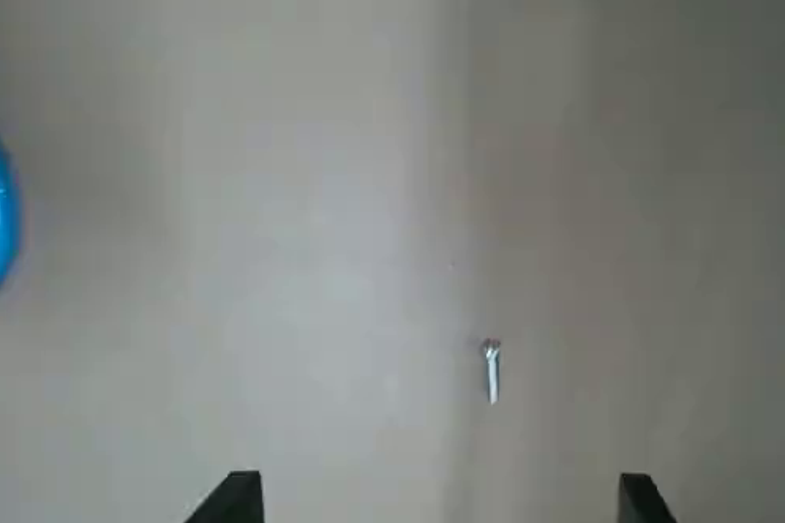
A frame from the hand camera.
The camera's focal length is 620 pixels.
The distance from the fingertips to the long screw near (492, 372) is 0.174 m.
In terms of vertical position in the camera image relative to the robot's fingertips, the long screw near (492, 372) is further up.
